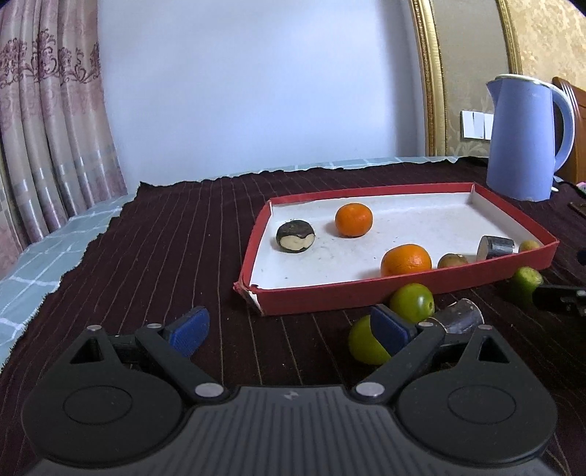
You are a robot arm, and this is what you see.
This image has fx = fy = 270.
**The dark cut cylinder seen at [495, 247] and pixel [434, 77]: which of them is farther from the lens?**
Pixel [434, 77]

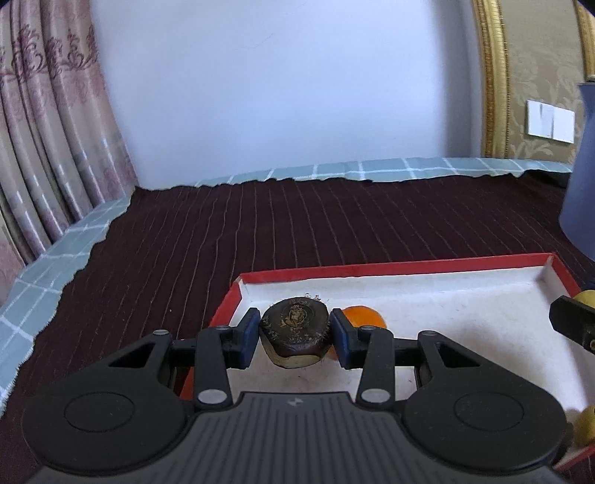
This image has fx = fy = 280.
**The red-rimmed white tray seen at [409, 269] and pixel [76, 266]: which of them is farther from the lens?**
Pixel [76, 266]

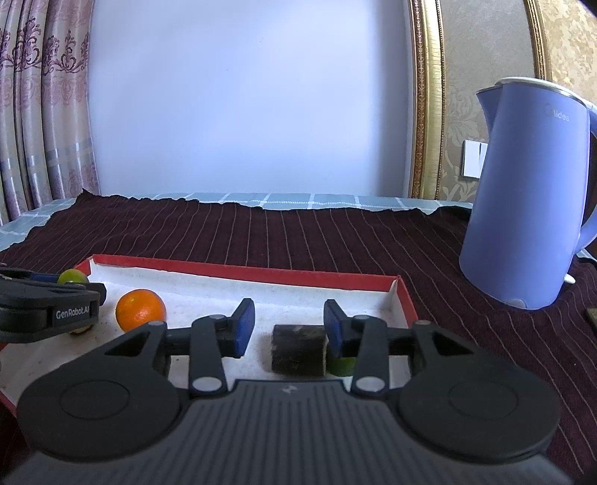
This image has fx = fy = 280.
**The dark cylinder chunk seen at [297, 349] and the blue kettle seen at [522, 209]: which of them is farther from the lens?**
The blue kettle

